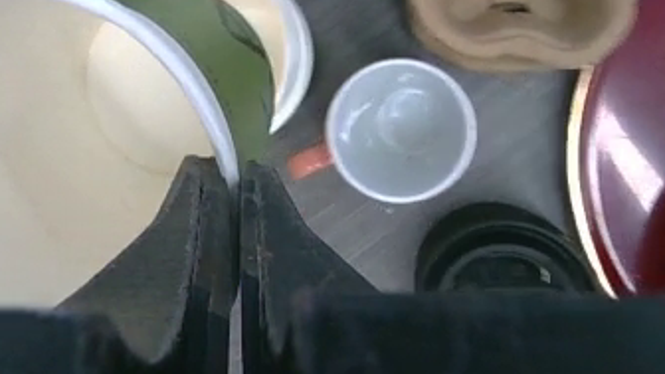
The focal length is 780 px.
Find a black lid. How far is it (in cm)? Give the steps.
Position in the image: (491, 246)
Opposite edges: (422, 245), (573, 247)
Size in pixels = sqrt((573 - 422)^2 + (247 - 245)^2) = 151 px
Actual size: about 7.5 cm
Depth = focal length * actual size / size in pixels = 780 * 7.5 / 151 = 38.7 cm
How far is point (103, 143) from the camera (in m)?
0.210
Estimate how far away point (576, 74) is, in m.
0.428
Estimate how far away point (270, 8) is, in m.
0.332
